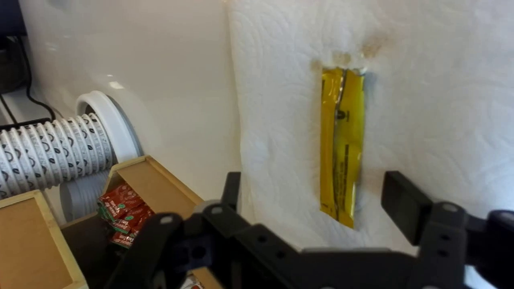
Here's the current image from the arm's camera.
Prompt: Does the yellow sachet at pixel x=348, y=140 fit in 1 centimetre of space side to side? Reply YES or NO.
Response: NO

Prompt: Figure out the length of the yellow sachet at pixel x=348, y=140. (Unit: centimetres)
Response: 9.4 centimetres.

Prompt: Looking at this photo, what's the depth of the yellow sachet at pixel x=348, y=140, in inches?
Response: About 6.5 inches from the camera.

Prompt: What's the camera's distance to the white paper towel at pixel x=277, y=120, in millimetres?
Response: Roughly 209 millimetres.

